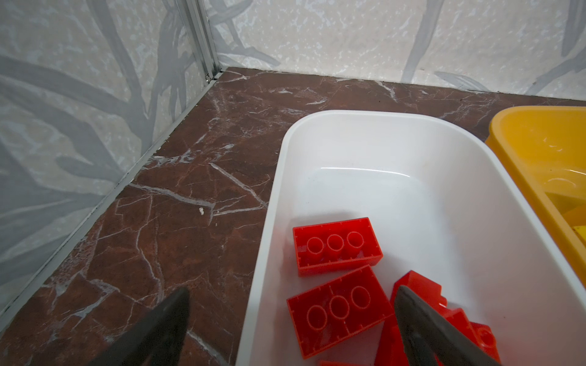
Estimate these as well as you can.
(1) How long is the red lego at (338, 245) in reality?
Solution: 2.5 inches
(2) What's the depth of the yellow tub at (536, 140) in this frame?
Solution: 7.9 inches
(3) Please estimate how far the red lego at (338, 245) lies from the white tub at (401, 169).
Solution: 4.6 inches
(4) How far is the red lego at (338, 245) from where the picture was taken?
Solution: 6.4 inches
